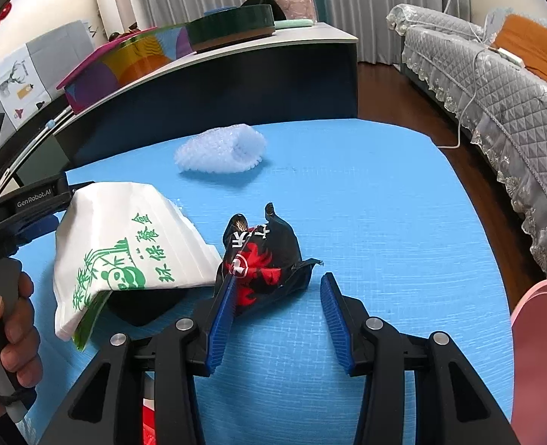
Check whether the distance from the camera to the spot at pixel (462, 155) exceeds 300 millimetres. yep
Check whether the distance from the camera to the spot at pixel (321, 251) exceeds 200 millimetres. nope
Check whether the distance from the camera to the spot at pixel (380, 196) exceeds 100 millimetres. yep
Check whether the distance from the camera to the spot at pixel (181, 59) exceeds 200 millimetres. yep
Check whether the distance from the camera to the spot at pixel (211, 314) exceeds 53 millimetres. yep
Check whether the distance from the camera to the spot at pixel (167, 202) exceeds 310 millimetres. nope
